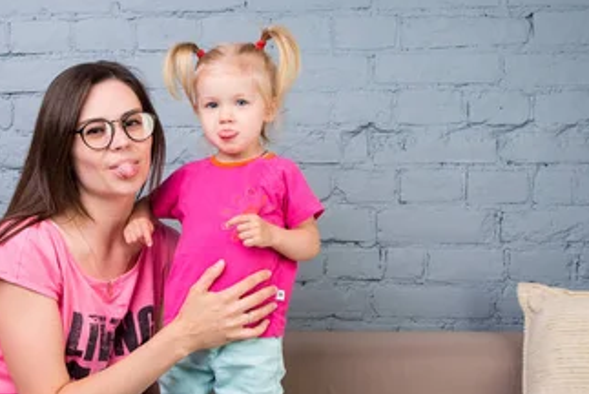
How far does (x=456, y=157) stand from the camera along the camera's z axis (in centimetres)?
262

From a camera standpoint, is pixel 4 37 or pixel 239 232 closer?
pixel 239 232

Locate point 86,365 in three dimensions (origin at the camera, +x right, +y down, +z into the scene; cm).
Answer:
(-39, 32, 189)

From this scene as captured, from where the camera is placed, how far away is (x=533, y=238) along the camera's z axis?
2639mm

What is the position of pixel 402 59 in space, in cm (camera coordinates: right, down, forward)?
(26, -34, 260)

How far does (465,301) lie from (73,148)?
3.86 feet

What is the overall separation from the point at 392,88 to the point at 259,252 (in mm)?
776

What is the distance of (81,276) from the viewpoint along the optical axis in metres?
1.88

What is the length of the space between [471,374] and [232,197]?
2.60 ft

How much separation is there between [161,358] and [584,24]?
144 centimetres

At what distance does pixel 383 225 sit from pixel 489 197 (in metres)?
0.27

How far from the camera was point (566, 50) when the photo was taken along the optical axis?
8.59 feet

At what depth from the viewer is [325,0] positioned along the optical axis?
259cm

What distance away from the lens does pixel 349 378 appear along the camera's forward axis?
96.0 inches

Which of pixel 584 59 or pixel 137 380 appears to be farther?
pixel 584 59

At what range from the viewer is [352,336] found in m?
2.49

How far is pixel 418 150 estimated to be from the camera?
8.58ft

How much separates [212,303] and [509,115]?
1.09 meters

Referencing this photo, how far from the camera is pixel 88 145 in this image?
6.21 ft

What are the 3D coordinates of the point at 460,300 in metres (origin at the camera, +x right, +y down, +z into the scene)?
(0.42, 0.26, 2.65)
